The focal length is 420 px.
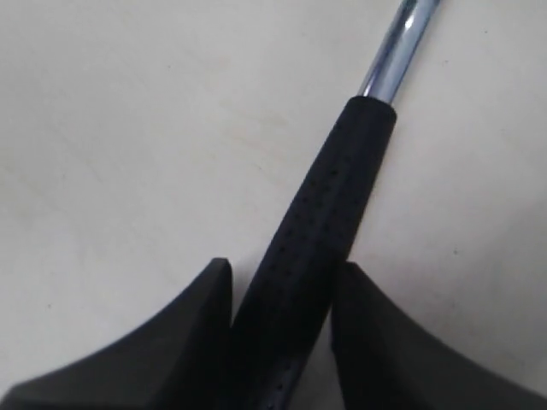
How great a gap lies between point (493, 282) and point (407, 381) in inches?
3.40

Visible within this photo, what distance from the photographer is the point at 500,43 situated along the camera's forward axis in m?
0.159

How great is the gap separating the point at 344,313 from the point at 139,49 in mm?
132

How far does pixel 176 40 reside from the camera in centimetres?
17.0

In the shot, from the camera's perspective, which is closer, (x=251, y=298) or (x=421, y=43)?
(x=251, y=298)

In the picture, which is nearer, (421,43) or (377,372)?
(377,372)

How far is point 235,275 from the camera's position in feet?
0.341

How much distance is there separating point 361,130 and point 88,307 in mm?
107

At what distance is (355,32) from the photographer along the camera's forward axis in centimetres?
16.6

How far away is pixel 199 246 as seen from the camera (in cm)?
14.4

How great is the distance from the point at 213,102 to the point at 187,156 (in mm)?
24

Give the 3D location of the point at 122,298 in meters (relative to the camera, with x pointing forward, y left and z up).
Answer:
(0.140, 0.050, -0.036)

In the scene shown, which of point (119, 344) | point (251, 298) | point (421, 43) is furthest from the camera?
point (421, 43)

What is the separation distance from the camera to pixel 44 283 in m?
0.144

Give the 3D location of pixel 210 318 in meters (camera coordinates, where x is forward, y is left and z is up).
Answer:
(0.088, 0.013, -0.027)

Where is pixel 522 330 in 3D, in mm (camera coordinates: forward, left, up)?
(128, -75, -43)

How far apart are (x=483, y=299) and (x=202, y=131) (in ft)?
0.363

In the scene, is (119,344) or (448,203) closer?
(119,344)

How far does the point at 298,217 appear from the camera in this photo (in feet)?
0.420

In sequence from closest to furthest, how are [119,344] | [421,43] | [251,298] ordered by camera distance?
[119,344]
[251,298]
[421,43]

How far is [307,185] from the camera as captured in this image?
13.2 centimetres

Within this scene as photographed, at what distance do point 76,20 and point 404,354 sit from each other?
6.97 inches

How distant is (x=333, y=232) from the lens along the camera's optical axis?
0.413 ft
